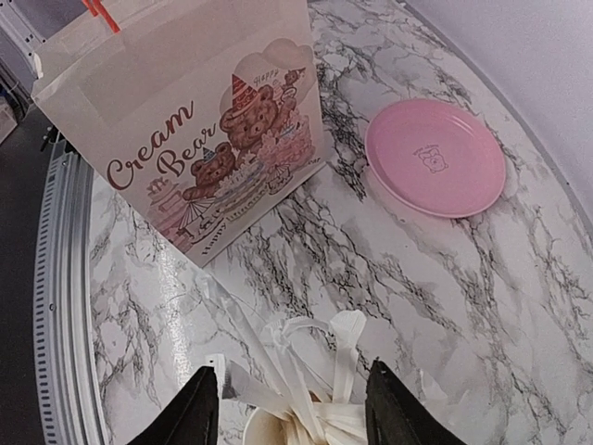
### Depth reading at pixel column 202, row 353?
324mm

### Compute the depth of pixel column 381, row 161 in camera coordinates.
404mm

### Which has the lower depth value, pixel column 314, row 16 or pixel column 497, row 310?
pixel column 497, row 310

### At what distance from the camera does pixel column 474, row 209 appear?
348mm

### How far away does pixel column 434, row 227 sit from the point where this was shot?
361mm

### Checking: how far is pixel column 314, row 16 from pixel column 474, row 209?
540mm

